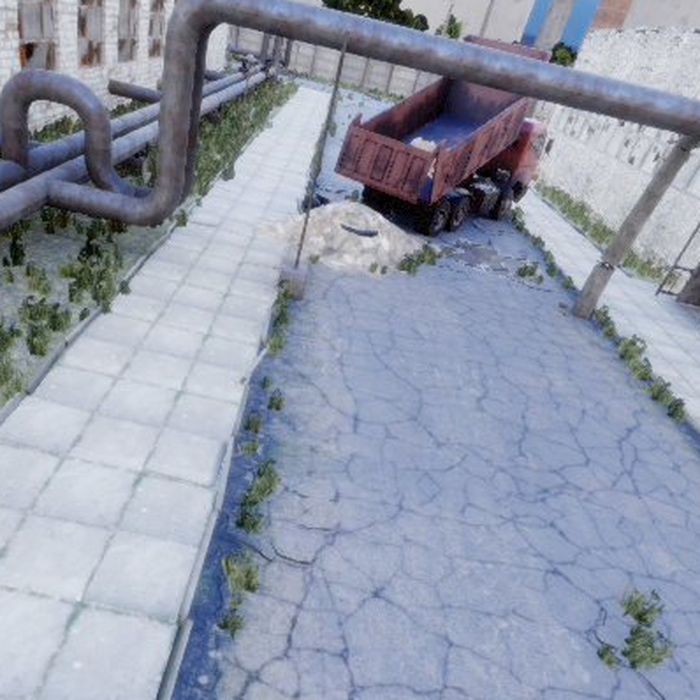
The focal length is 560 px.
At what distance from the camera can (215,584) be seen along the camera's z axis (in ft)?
18.9

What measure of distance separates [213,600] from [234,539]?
838 mm

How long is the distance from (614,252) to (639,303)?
4.42 m

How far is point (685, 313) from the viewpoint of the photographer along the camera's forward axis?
19408mm

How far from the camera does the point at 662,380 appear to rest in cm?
1305

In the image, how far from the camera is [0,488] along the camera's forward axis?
6.06 m

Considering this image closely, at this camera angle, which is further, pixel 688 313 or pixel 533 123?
pixel 533 123

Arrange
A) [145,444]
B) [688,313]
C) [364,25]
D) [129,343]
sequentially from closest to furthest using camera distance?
[145,444] < [129,343] < [364,25] < [688,313]

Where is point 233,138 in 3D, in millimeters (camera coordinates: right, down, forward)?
(-5275, -9161, 25258)

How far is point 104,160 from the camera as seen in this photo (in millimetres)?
12500

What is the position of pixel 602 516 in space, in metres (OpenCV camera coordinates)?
(3.75, 2.55, 8.77)

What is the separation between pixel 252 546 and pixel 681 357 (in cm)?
1366

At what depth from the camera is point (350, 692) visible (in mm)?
5171

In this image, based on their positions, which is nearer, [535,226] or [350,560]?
[350,560]

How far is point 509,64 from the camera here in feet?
36.0

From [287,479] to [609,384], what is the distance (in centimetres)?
861

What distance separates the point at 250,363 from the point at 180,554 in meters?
4.52

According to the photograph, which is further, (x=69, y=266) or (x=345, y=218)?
(x=345, y=218)

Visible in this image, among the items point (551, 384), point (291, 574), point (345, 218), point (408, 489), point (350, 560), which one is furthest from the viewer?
point (345, 218)

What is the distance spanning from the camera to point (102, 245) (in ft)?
41.9

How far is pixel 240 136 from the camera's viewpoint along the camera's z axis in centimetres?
2594

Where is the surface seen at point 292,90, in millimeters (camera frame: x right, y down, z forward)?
(-4999, -20882, 47982)

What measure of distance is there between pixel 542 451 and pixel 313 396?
13.2 ft
